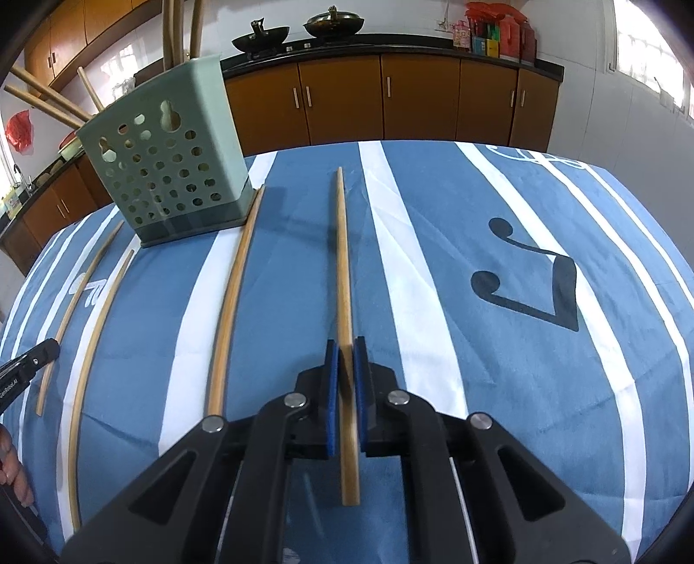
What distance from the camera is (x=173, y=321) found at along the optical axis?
0.153 m

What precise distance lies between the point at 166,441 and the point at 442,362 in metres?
0.154

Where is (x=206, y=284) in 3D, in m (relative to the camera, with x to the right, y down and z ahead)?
(-0.099, 0.001, 0.172)

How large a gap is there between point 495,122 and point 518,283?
61.00 inches

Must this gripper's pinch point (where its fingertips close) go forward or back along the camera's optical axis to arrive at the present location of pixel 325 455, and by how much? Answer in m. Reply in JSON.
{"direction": "back", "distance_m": 0.069}

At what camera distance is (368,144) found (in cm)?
30.2

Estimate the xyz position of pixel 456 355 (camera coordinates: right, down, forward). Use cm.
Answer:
(5.7, 3.7, 12.5)

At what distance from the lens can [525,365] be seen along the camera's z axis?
11.5 cm

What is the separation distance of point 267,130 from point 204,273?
1.242 meters

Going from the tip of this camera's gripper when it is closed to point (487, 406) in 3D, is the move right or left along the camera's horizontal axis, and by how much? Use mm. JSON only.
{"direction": "right", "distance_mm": 67}

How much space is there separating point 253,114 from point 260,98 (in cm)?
9.2

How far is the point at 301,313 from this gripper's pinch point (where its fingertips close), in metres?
0.039

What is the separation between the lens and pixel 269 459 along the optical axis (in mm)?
50

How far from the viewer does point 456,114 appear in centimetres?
112.9

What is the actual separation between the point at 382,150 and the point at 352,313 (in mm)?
228

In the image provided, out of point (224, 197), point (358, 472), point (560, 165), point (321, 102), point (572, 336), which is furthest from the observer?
point (321, 102)

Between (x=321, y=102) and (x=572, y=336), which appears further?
(x=321, y=102)

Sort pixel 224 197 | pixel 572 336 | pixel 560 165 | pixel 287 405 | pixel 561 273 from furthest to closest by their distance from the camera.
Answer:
pixel 560 165 → pixel 224 197 → pixel 561 273 → pixel 572 336 → pixel 287 405

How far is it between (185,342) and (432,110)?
1.453 m

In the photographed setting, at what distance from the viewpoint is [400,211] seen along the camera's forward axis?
0.205 metres

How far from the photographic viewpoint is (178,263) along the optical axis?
0.624ft

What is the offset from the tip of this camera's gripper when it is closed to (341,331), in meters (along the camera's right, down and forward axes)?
(-0.004, -0.012, 0.007)

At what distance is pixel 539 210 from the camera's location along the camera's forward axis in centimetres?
20.3

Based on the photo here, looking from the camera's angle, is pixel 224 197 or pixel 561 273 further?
pixel 224 197

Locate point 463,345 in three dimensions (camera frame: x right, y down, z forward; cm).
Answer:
(6.2, 3.3, 12.8)

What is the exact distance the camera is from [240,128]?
42.86 inches

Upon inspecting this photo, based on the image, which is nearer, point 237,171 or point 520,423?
point 520,423
